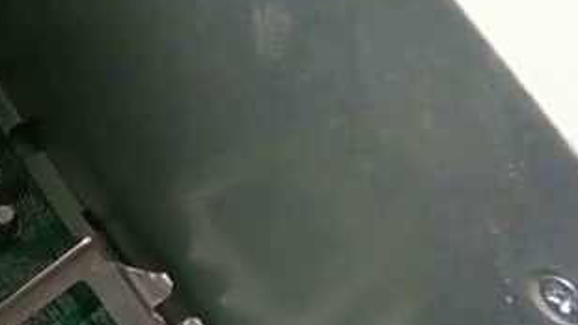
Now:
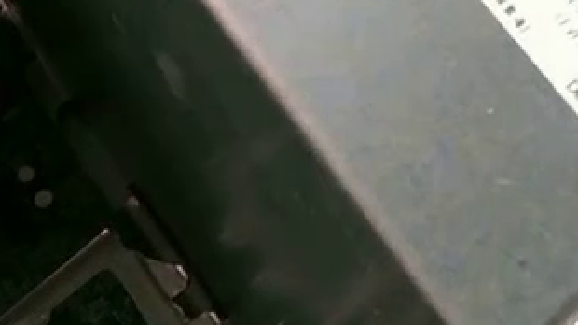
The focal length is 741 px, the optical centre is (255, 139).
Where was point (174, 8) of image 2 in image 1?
out of view
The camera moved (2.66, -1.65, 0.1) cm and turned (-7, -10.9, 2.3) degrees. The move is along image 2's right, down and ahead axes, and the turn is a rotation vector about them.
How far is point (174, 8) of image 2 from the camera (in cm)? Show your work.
In image 1: out of view, so can't triangulate
Depth: about 6.6 cm
